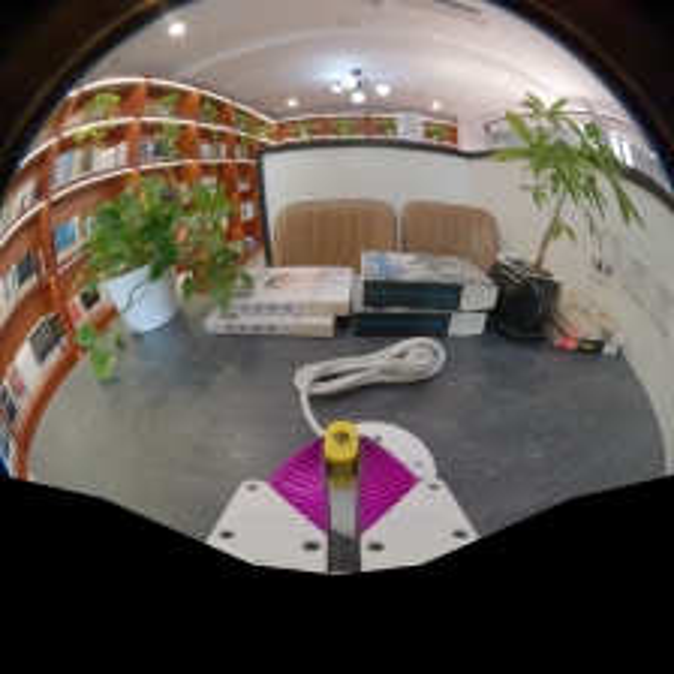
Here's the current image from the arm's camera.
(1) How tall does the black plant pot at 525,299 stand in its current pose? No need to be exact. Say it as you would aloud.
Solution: one hundred fourteen millimetres
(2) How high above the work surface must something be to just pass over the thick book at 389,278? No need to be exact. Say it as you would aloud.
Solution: eighty-seven millimetres
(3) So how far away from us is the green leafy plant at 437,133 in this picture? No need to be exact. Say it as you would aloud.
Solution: three thousand two hundred thirty-four millimetres
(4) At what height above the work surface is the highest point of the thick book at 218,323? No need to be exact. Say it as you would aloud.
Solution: twenty-four millimetres
